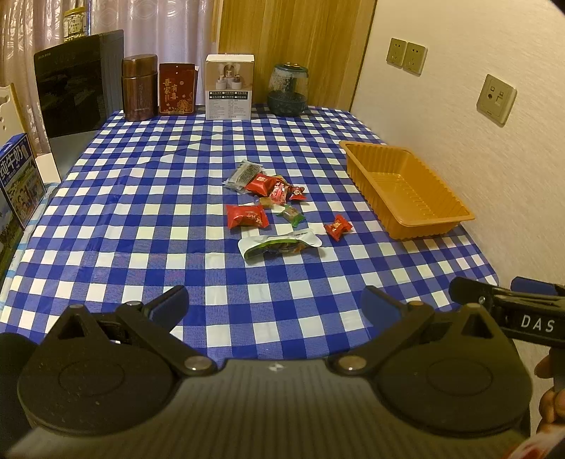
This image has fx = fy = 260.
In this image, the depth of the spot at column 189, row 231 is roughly 39.1 centimetres.
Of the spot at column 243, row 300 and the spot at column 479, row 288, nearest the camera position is the spot at column 479, row 288.
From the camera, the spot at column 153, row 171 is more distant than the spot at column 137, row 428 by 45.9 centimetres.
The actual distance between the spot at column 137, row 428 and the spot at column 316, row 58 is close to 96.3 centimetres.
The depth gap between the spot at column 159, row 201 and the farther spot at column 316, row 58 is 33.6 centimetres.
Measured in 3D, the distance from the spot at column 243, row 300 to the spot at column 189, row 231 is 14.4 centimetres.
